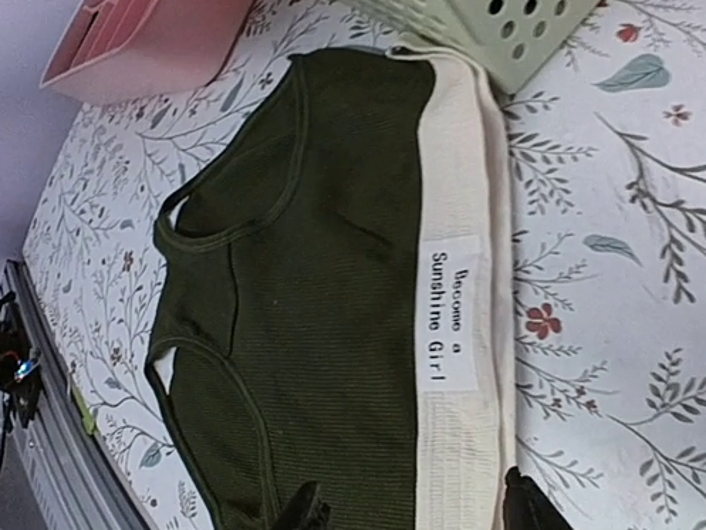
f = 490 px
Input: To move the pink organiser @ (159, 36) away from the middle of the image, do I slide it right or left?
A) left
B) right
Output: A) left
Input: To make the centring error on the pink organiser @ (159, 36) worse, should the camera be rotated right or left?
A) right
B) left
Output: A) right
